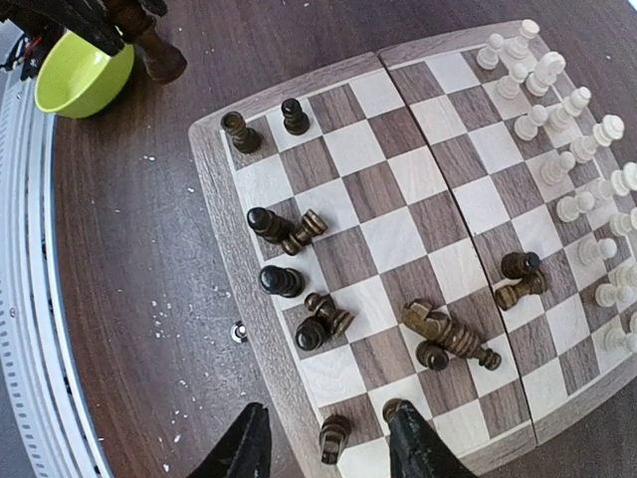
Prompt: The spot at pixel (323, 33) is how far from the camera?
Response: 25.0 cm

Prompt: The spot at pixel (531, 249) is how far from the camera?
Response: 17.9 cm

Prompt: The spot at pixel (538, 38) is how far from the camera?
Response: 20.4 cm

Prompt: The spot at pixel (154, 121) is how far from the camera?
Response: 25.3 cm

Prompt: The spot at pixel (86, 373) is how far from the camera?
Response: 22.2 cm

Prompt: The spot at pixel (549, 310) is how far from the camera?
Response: 17.2 cm

